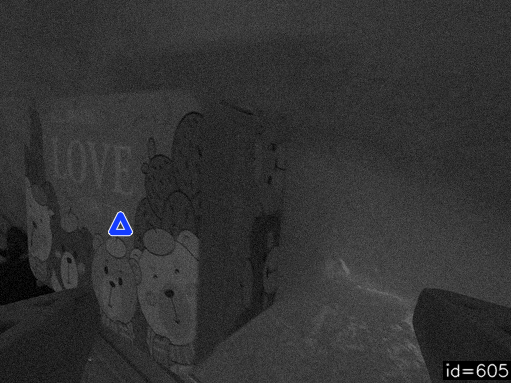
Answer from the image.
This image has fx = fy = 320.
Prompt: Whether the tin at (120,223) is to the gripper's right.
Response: No

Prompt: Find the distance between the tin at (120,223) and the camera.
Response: 16.0 centimeters

